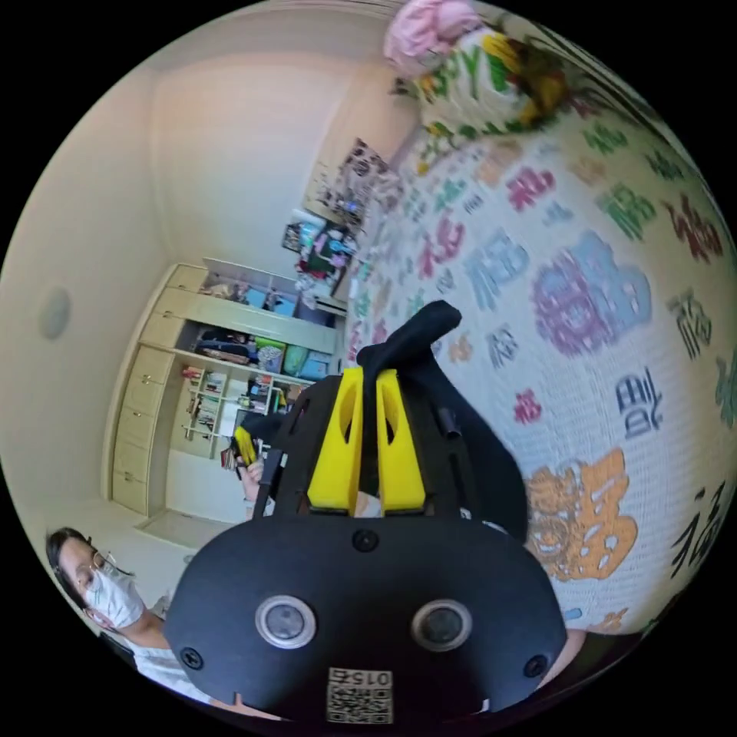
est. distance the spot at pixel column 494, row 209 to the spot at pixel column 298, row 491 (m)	0.61
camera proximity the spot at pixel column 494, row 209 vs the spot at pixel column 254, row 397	spot at pixel column 494, row 209
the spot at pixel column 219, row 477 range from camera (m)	2.40
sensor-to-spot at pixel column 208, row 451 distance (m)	2.46
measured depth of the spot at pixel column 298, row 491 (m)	0.06
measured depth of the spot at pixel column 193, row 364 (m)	2.55
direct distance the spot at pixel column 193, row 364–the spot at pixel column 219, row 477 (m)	1.67
